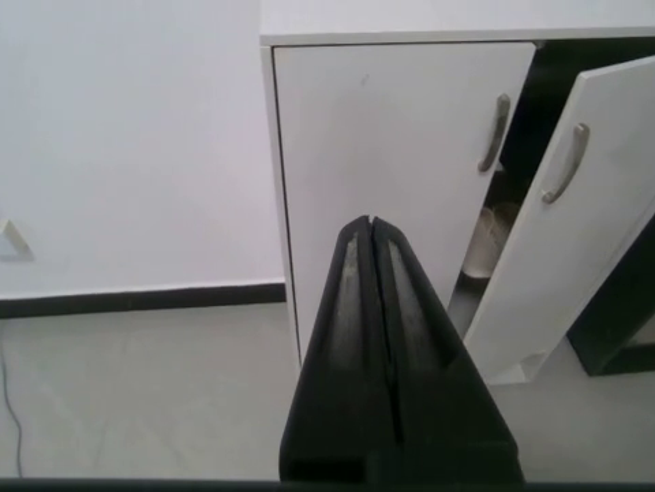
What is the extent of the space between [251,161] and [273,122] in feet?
1.247

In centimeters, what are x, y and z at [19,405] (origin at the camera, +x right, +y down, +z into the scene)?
(-63.9, 33.0, 93.1)

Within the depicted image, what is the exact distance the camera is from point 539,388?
3.222 ft

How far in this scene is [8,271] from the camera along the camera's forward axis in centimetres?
94.7

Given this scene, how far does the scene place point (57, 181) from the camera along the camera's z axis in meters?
0.792

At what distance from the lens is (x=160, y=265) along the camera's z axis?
97.3cm

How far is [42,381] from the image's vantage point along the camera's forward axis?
3.155 feet

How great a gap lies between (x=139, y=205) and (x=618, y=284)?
91.9cm

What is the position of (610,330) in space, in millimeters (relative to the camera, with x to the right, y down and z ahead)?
(565, 167, 879)

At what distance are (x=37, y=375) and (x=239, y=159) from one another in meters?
0.665

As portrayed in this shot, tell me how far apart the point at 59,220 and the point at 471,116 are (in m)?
0.776

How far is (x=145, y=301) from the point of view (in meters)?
1.044

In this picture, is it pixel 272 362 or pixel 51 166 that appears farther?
pixel 272 362

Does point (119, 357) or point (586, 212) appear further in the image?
point (119, 357)

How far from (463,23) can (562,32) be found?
0.091 meters

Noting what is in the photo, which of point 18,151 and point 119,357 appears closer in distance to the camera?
point 18,151

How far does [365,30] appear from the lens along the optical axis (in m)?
0.373

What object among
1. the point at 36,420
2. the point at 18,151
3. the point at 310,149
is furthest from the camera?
the point at 36,420

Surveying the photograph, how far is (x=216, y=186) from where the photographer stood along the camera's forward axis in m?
0.826

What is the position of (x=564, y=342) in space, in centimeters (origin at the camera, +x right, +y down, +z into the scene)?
(55.6, 22.5, 103.7)

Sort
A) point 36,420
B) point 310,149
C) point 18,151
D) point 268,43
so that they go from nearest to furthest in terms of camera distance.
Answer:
point 268,43 → point 310,149 → point 18,151 → point 36,420

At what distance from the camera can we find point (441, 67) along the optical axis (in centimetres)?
40.5

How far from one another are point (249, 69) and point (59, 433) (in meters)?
0.797
